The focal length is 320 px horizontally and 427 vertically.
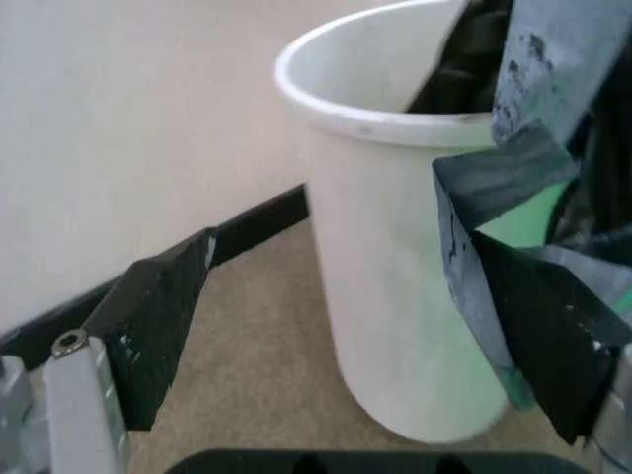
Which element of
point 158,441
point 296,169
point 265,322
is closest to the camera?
point 158,441

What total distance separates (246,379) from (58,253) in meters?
0.262

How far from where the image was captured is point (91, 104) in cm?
35.8

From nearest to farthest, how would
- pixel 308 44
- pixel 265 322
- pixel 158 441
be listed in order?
pixel 308 44 → pixel 158 441 → pixel 265 322

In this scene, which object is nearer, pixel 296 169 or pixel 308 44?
pixel 308 44

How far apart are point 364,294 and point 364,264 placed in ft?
0.086

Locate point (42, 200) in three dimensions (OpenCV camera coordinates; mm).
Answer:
(-313, -33, 365)

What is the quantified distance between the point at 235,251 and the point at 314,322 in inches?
6.81

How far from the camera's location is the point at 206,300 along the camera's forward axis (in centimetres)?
48.1

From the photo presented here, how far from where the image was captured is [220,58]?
418mm

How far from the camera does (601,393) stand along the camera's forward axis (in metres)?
0.073

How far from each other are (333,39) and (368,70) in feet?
0.193

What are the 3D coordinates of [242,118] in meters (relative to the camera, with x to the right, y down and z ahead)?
(-0.103, -0.131, 0.465)

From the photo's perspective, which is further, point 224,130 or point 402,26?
point 224,130

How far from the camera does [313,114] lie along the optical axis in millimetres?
202

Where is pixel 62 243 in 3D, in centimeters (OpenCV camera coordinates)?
(-31.1, 0.4, 39.3)

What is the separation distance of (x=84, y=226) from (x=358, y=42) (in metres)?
0.372

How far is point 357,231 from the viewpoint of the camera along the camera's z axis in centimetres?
23.0

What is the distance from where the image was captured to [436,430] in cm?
30.7

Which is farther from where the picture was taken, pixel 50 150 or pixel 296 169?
pixel 296 169

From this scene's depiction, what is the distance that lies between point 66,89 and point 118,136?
59 mm

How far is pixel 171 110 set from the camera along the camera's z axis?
0.407 m

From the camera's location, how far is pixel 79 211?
0.391m
